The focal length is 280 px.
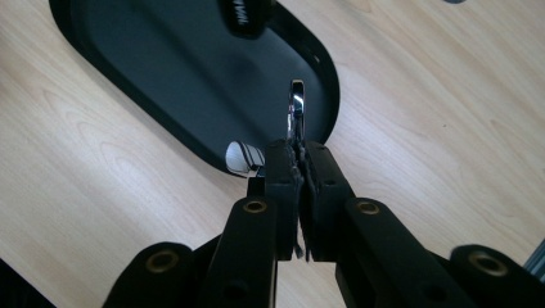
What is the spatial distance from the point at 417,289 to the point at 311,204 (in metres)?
0.04

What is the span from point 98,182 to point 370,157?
0.885 ft

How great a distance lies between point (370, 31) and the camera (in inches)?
11.45

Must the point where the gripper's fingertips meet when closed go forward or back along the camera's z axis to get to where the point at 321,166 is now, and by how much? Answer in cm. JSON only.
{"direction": "back", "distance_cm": 2.3}

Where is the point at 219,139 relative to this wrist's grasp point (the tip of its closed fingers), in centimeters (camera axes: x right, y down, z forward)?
(-6.1, -2.1, 16.3)

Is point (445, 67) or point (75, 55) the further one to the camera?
point (445, 67)

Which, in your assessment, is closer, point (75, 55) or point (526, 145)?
point (75, 55)

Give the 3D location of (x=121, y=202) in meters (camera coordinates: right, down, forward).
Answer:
(-0.145, 0.047, 0.269)

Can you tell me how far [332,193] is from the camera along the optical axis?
78 mm

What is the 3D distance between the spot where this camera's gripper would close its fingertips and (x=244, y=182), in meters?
0.17

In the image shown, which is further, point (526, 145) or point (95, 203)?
point (526, 145)

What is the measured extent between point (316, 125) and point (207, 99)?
11.2 centimetres

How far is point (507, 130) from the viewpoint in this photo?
11.54 inches

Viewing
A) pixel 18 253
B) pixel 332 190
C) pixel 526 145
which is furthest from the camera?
pixel 526 145

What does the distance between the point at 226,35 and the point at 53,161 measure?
208mm

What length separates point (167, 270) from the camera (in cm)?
5.5

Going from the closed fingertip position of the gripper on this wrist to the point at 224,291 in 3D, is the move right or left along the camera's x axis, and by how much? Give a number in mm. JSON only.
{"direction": "left", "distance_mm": 17}

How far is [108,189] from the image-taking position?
0.882 feet

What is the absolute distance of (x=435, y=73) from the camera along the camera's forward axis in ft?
0.96

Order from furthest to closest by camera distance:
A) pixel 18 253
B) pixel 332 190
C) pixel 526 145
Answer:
pixel 526 145
pixel 18 253
pixel 332 190

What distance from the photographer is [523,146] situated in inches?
11.54

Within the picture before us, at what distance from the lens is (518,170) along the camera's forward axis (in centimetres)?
29.2

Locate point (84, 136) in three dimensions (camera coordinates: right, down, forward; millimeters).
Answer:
(-182, -17, 270)

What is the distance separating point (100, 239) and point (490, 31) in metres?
0.45

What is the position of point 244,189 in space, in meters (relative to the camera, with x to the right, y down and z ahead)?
(-0.027, 0.035, 0.274)

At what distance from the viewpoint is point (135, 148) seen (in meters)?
0.27

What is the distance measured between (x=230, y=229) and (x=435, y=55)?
31.6cm
